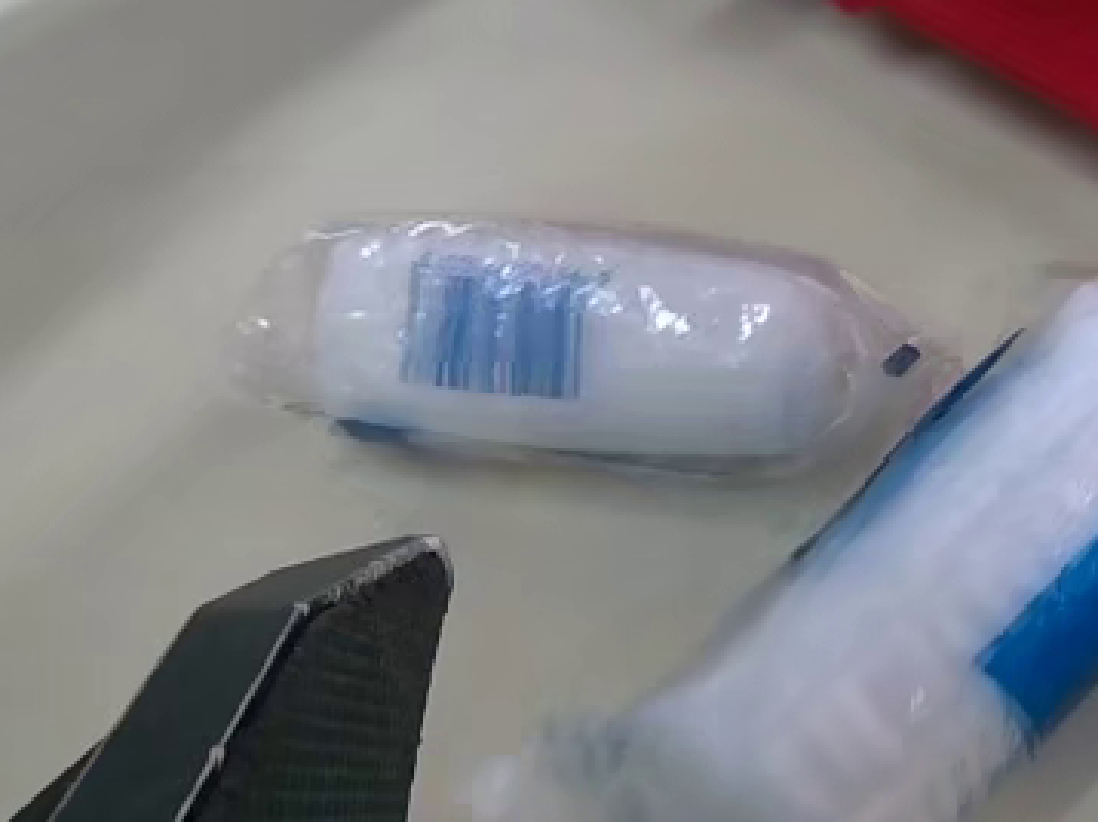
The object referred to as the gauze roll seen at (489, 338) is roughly 100 mm long.
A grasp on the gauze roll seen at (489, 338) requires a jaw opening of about 30 mm.
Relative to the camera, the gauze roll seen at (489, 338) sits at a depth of 155 mm.
